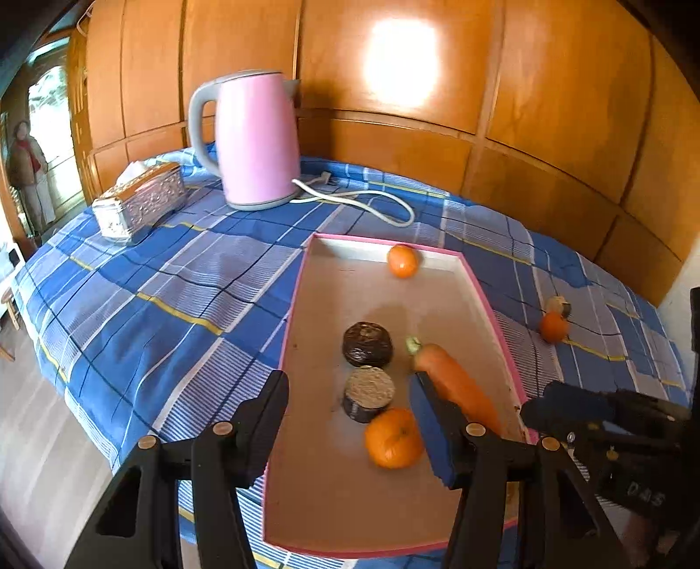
The real width of the small orange at pixel (402, 259) is roughly 0.04 meters.
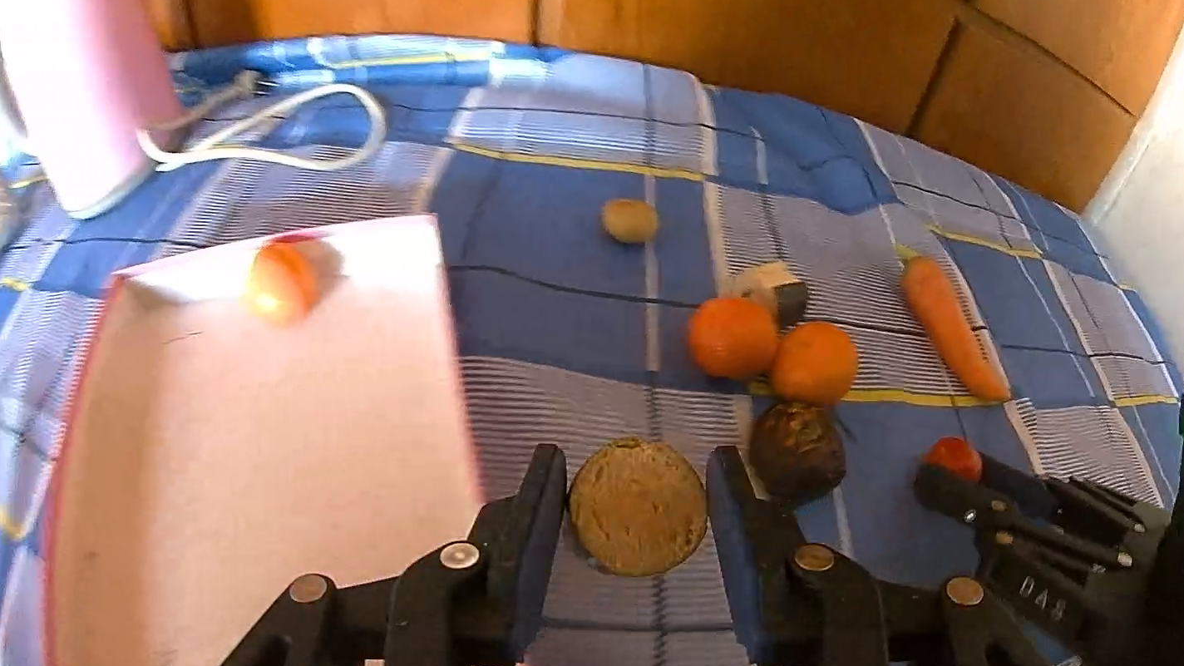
The real width of the small orange fruit at pixel (732, 332) is roughly 0.04 meters.
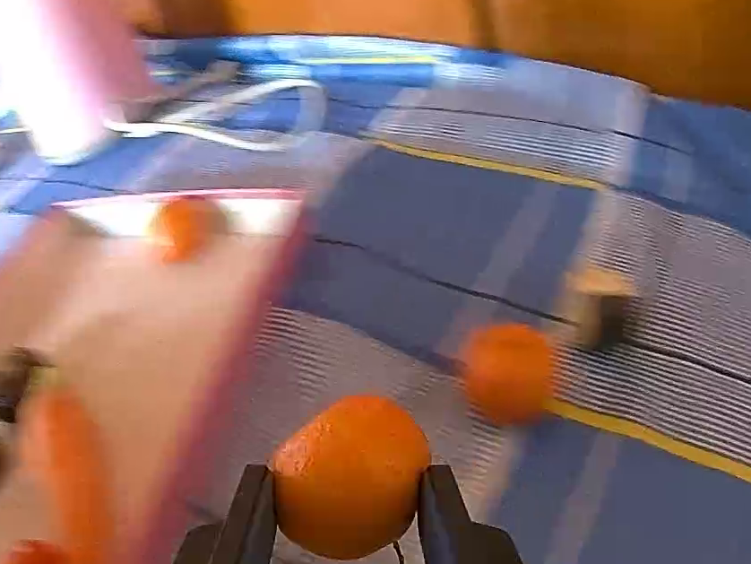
The real width of the orange at pixel (345, 473) is roughly 0.04 meters.
